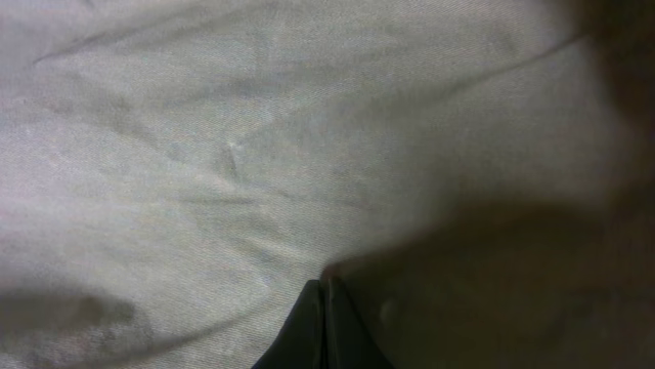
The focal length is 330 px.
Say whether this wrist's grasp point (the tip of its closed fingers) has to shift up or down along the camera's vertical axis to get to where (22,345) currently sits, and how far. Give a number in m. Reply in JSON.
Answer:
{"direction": "down", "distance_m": 0.033}

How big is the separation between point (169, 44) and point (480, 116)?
0.111 metres

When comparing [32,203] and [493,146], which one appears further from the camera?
[32,203]

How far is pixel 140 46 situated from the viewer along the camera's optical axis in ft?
0.418

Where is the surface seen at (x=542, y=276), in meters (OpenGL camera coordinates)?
(0.054, -0.023, -0.082)

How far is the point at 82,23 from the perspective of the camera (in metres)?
0.138

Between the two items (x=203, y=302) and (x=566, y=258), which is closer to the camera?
(x=566, y=258)

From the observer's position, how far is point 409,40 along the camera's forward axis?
0.095 meters

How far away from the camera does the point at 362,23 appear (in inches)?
3.94

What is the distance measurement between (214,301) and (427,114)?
9.0 centimetres

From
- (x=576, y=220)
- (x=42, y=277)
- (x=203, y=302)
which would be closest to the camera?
(x=576, y=220)

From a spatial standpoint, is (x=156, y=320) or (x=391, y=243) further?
(x=156, y=320)

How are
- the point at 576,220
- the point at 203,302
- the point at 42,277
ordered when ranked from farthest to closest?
the point at 42,277
the point at 203,302
the point at 576,220

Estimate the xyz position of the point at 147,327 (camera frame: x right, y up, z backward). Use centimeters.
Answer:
(-6.4, -5.2, -11.9)

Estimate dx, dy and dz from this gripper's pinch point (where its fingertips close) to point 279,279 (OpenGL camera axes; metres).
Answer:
(-0.014, 0.005, -0.009)

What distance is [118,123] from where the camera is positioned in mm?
129

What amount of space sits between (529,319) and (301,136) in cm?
7.9

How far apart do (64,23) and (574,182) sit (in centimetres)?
19.6

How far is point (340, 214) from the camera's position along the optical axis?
9.9 cm

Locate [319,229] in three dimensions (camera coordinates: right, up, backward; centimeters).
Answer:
(-0.1, -1.4, -10.1)

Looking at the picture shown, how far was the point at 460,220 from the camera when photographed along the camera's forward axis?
3.48 inches

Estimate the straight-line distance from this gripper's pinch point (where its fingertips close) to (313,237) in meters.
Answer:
0.020

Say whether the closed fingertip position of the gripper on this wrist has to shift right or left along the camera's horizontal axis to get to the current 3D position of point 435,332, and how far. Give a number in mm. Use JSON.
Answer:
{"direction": "right", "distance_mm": 30}

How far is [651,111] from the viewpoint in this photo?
77mm

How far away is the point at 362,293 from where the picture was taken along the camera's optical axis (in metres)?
0.095
